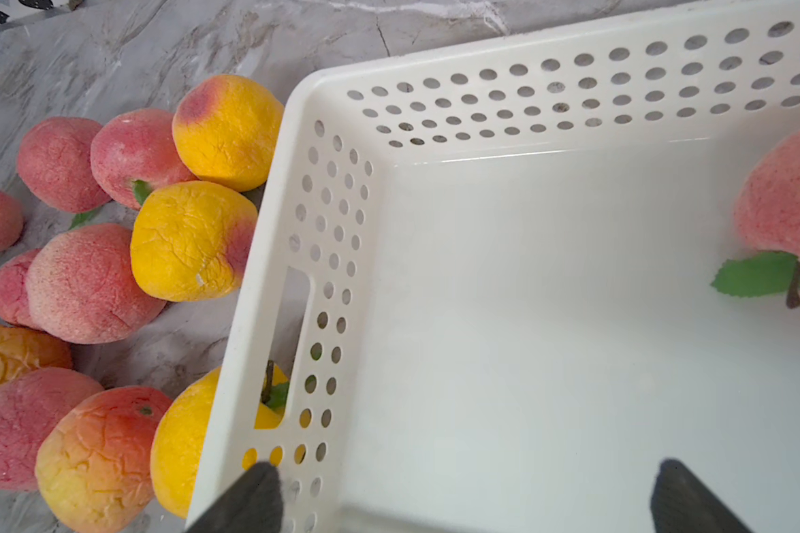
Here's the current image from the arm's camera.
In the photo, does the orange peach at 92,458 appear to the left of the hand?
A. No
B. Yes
B. Yes
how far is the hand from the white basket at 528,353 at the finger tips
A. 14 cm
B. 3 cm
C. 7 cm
A. 14 cm
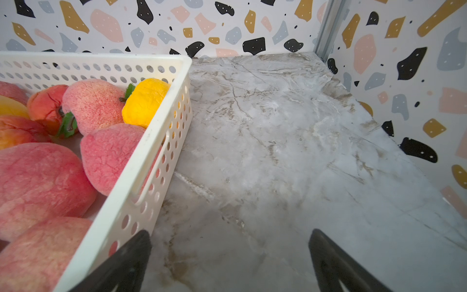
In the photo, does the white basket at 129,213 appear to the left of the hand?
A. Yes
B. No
A. Yes
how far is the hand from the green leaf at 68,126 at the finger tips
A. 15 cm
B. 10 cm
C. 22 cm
C. 22 cm
